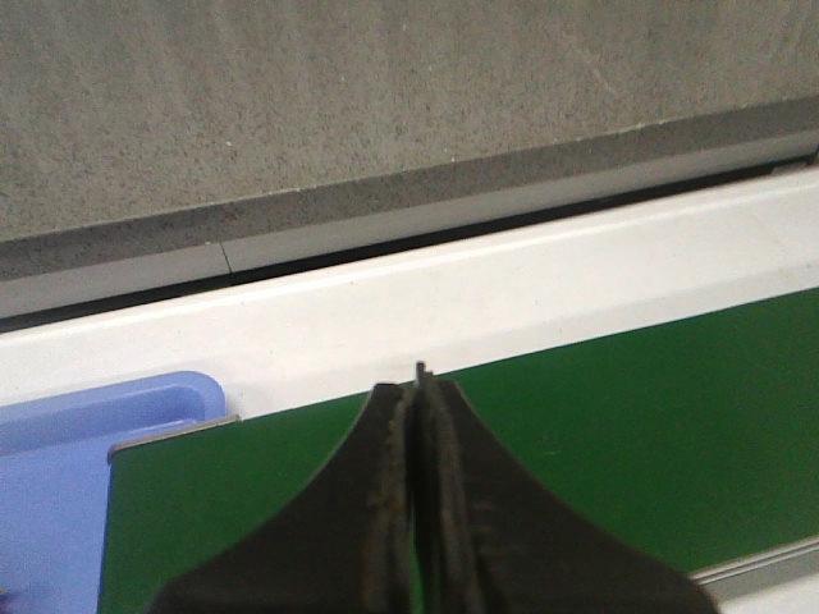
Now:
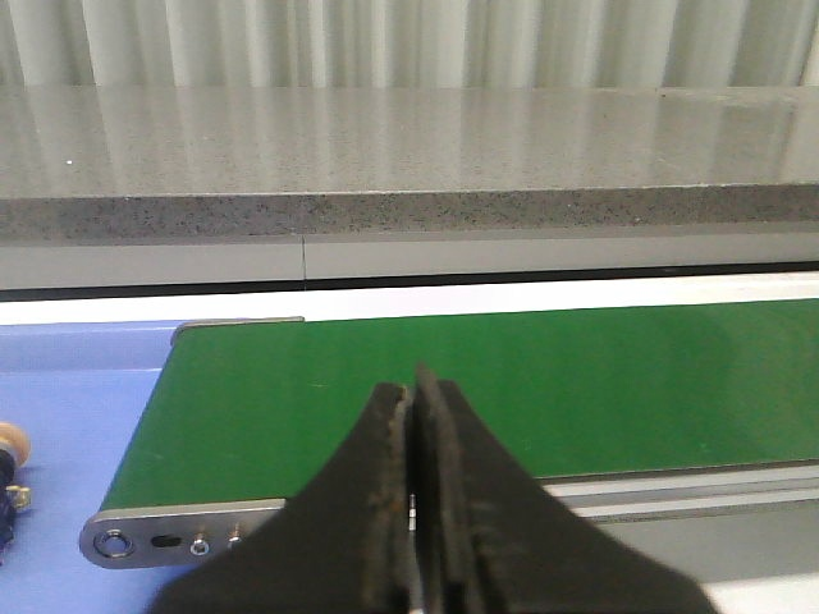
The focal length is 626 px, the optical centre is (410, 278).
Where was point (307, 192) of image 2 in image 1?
[212, 201]
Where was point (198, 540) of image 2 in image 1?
out of view
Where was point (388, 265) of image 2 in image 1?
[316, 247]
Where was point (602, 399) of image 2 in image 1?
hidden
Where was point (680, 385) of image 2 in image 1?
[606, 465]
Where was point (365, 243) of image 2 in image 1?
[288, 233]
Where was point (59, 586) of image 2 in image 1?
out of view
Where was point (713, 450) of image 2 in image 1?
hidden
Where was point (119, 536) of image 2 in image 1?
out of view
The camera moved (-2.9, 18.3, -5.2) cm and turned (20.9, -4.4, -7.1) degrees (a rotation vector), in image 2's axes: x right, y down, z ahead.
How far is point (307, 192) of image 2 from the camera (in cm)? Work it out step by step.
Same point in image 1: (212, 201)
Lens distortion: small
Without the rotation = (212, 201) rotated by (-20.9, 4.4, 7.1) degrees = (258, 410)
Shift in y = 410 - 192 = 218 px
Pixels from centre = 410 - 278 = 132 px
Depth = (focal length × move down - pixels from centre × move ahead) / shift = (626 × 18.3 - 132 × (-5.2)) / 218 = (11455.8 - (-686.4)) / 218 = 12142.2 / 218 = 55.7 cm
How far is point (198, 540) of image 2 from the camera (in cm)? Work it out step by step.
Same point in image 1: out of view, so can't triangulate
Depth ≈ 25.8 cm
